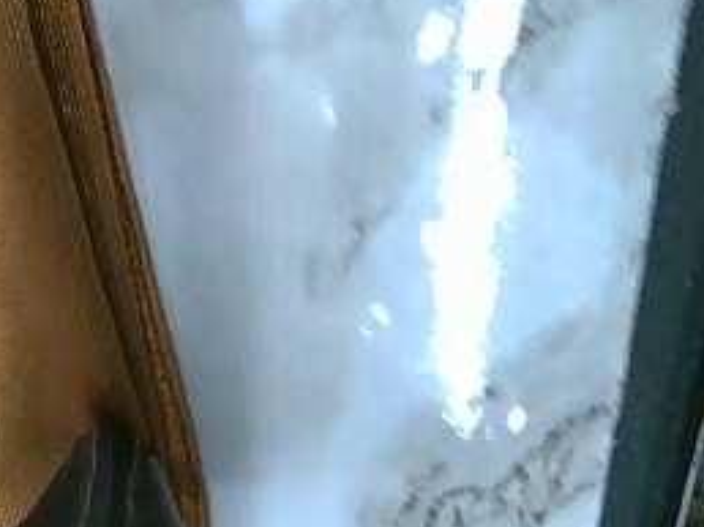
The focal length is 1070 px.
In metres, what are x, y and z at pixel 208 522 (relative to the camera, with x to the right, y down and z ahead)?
(-0.021, 0.038, 0.153)

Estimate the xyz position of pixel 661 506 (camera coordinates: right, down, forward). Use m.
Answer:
(0.044, 0.035, 0.161)

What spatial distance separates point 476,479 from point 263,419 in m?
0.032

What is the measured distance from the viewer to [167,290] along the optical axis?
5.52 inches

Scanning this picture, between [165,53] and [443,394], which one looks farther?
[443,394]

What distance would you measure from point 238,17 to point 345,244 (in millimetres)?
32

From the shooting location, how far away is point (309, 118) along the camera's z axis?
0.441 feet

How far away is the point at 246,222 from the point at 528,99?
0.122ft

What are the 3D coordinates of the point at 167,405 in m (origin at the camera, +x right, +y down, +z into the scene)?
(-0.025, 0.019, 0.144)

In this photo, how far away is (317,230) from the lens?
140 millimetres

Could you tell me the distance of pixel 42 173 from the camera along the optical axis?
0.420 ft

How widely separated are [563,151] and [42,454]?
78 millimetres

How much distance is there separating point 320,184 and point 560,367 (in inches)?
1.65

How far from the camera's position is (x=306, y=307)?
0.470ft

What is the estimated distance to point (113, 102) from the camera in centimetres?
13.0

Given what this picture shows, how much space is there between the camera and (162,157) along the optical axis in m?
0.134

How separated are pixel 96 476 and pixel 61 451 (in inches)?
0.79

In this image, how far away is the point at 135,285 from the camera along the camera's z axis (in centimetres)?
13.7

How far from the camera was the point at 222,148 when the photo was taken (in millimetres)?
134
